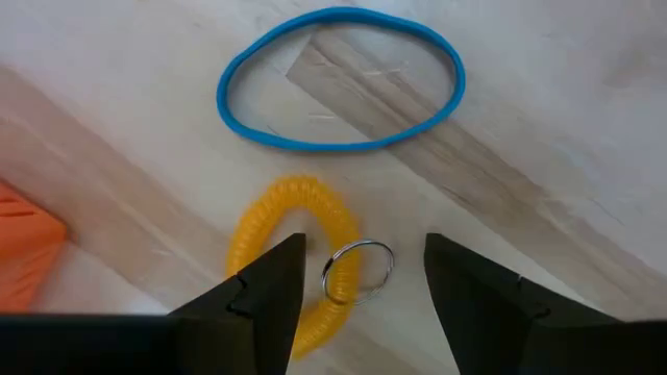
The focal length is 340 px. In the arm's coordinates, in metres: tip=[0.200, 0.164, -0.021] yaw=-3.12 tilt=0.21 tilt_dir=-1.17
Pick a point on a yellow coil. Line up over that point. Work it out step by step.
Yellow coil: at (295, 192)
Where the gripper would land: (367, 246)
Offset right in the image: about -0.022 m
Offset up in the image: about 0.018 m
Image right, in the arm's axes = (cos(yaw), sin(yaw)) = (cos(-3.12), sin(-3.12)) = (-1.000, -0.022)
Image up, in the arm's axes = (-sin(yaw), cos(yaw)) = (0.022, -1.000)
Move = offset right * image right + offset up * image up = -0.022 * (-1.000, -0.022) + 0.018 * (0.022, -1.000) = (0.022, -0.018) m
Target = tip + move = (0.200, 0.164) + (0.022, -0.018) = (0.222, 0.146) m
Distance to move = sqrt(0.022^2 + (-0.018)^2) = 0.028 m
Already lined up (within 0.02 m)? 0.028 >= 0.02, so no
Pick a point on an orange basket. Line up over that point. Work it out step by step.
Orange basket: at (33, 233)
Where the gripper would land: (367, 246)
Offset right in the image: about -0.101 m
Offset up in the image: about 0.006 m
Image right, in the arm's axes = (cos(yaw), sin(yaw)) = (cos(-3.12), sin(-3.12)) = (-1.000, -0.022)
Image up, in the arm's axes = (-sin(yaw), cos(yaw)) = (0.022, -1.000)
Move = offset right * image right + offset up * image up = -0.101 * (-1.000, -0.022) + 0.006 * (0.022, -1.000) = (0.101, -0.004) m
Target = tip + move = (0.200, 0.164) + (0.101, -0.004) = (0.301, 0.160) m
Distance to move = sqrt(0.101^2 + (-0.004)^2) = 0.101 m
Already lined up (within 0.02 m)? 0.101 >= 0.02, so no
